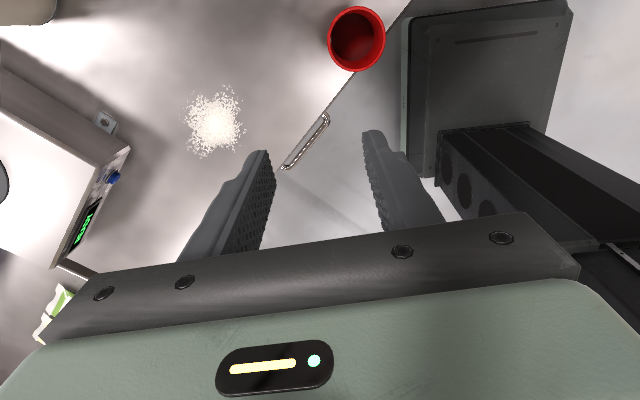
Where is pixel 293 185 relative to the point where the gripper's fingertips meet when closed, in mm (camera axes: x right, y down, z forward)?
(-128, -47, 1347)

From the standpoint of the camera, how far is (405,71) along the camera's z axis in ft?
3.736

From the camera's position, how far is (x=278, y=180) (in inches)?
59.82

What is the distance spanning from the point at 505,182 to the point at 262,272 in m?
0.840

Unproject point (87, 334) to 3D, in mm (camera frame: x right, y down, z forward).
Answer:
(-50, 29, 67)

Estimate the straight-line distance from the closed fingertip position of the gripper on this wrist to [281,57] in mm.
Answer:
338

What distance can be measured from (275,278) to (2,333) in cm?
110.7

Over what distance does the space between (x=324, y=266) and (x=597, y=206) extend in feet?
2.636

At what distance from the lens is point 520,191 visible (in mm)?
725

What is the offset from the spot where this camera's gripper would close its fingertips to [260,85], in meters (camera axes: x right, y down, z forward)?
(-0.090, -0.152, 0.297)

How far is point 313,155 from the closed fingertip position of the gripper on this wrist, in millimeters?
1282

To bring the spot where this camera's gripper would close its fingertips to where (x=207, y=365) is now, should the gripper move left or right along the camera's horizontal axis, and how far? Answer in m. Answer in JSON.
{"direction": "left", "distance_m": 0.017}

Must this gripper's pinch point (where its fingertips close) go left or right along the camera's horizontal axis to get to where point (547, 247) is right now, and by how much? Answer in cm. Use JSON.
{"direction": "right", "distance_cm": 4.6}

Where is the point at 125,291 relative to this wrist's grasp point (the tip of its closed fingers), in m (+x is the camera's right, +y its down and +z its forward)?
(-0.045, 0.045, -0.109)

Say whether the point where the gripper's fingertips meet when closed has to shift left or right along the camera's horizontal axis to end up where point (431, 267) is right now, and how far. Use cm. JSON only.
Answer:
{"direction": "right", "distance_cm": 2.4}

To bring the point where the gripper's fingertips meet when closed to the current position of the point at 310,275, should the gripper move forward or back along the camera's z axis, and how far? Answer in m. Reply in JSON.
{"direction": "back", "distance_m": 0.117}

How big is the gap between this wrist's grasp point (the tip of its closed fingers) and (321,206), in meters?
1.405

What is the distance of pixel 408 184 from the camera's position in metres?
0.115

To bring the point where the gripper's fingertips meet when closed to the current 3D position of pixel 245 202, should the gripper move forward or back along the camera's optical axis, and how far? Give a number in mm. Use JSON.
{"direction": "back", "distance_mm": 53}

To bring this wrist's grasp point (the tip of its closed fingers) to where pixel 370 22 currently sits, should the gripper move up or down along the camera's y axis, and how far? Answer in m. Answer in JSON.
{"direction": "up", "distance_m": 0.222}
